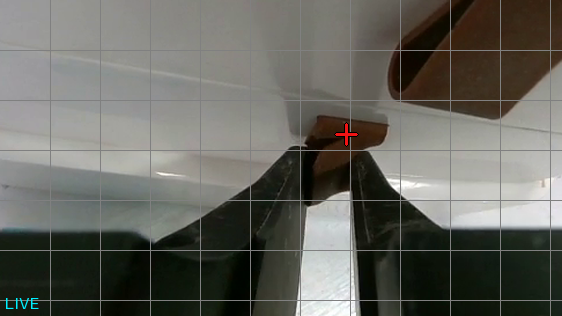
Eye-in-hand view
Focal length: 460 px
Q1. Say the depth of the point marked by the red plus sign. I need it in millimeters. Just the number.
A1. 129

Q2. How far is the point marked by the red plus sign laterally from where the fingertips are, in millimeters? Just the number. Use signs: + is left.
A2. -6

